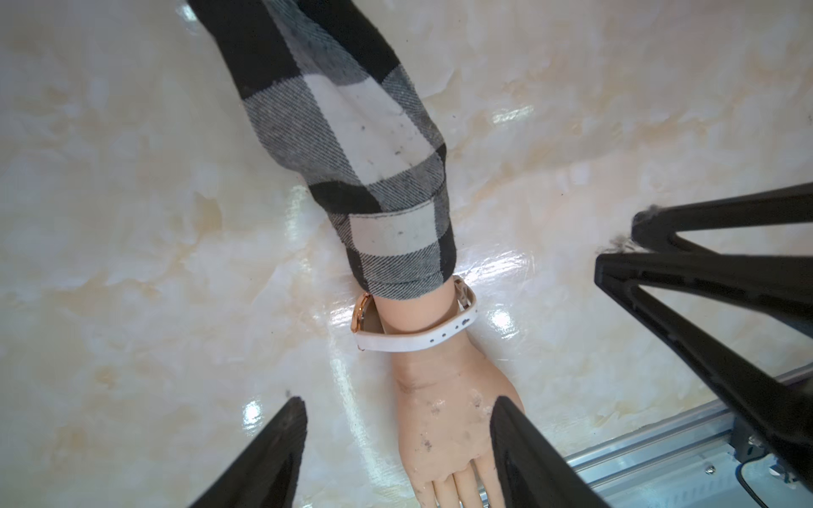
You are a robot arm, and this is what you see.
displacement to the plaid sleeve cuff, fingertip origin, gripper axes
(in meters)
Left 0.021 m, up 0.080 m, forward 0.043 m
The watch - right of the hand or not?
Nope
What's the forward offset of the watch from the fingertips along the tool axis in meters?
Approximately 0.061 m
